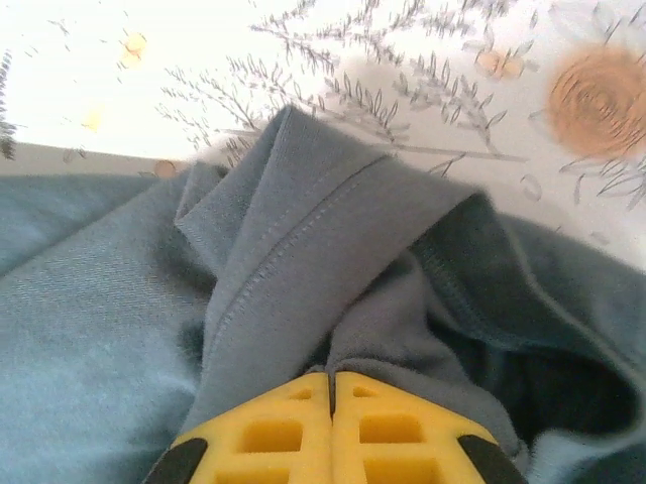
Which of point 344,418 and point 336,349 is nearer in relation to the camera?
point 344,418

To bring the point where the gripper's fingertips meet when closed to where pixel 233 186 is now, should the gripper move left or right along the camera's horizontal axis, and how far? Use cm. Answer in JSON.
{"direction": "left", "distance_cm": 3.1}

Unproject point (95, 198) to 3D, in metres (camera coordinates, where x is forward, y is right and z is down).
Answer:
(0.151, -0.089, -0.017)

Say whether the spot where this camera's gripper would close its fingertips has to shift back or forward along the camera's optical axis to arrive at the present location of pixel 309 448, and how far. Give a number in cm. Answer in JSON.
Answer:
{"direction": "back", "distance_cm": 3.2}

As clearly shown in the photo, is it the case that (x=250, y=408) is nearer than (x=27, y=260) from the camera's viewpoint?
Yes

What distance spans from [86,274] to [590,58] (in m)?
0.205

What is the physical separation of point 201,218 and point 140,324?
39 mm

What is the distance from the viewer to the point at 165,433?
132 millimetres

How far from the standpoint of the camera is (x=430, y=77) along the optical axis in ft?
0.528

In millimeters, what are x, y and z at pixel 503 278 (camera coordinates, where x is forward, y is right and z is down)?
(124, 56, 12)

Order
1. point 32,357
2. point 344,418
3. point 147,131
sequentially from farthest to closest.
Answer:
point 147,131
point 32,357
point 344,418

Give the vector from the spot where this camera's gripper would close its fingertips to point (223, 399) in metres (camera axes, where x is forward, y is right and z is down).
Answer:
(0.005, -0.027, 0.004)

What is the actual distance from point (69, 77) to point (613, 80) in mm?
229

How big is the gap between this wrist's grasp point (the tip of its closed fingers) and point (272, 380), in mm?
15

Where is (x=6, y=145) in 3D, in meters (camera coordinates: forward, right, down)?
(0.173, -0.142, -0.043)

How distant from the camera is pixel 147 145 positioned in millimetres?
168

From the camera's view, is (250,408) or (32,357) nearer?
(250,408)

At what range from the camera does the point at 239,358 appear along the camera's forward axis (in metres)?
0.098

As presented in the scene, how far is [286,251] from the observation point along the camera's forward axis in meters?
0.100

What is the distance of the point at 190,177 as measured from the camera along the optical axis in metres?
0.144

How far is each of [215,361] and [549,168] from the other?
5.62 inches

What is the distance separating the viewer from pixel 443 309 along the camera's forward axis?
5.35 inches

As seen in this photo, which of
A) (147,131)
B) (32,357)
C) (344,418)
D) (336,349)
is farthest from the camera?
(147,131)

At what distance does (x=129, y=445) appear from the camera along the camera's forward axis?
0.131 m

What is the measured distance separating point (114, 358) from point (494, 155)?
15.6 cm

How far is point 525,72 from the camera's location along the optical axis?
158mm

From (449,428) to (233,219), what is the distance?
0.292 feet
